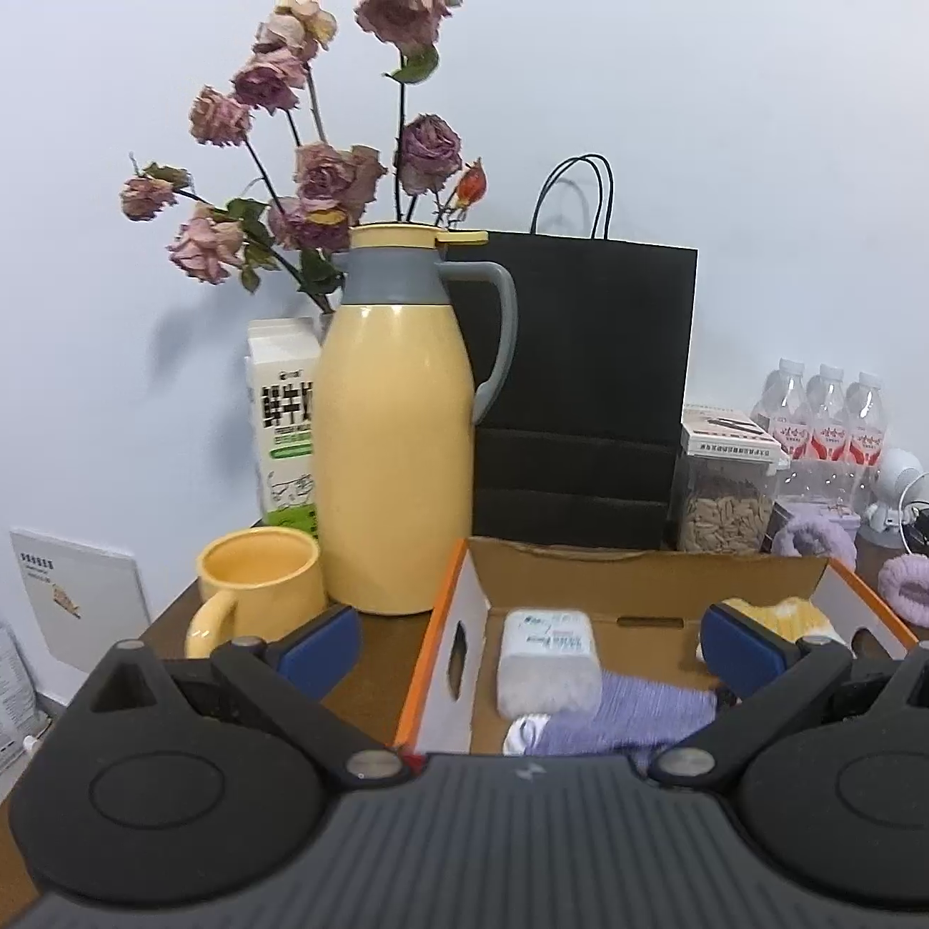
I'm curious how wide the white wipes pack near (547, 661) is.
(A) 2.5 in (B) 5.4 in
A
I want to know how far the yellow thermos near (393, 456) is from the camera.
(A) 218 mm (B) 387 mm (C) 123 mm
B
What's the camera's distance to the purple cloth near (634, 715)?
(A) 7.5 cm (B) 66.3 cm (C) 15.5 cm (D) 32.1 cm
D
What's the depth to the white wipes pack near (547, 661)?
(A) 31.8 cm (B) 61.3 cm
A
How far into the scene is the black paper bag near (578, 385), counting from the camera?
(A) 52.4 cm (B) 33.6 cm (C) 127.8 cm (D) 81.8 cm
A
